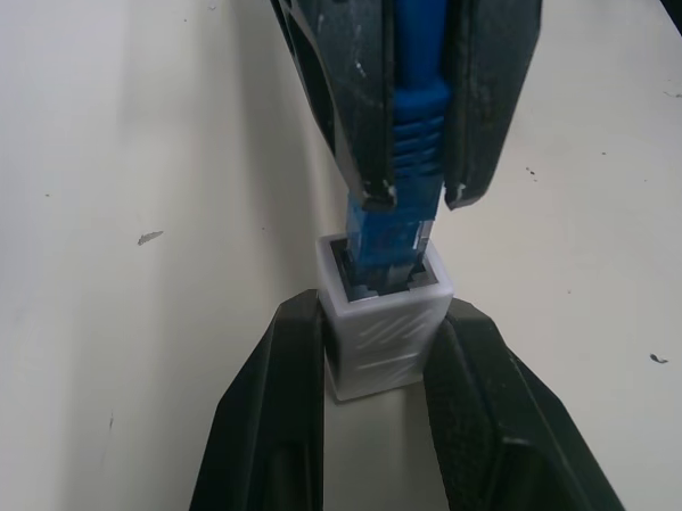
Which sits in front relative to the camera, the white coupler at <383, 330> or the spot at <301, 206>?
The white coupler at <383, 330>

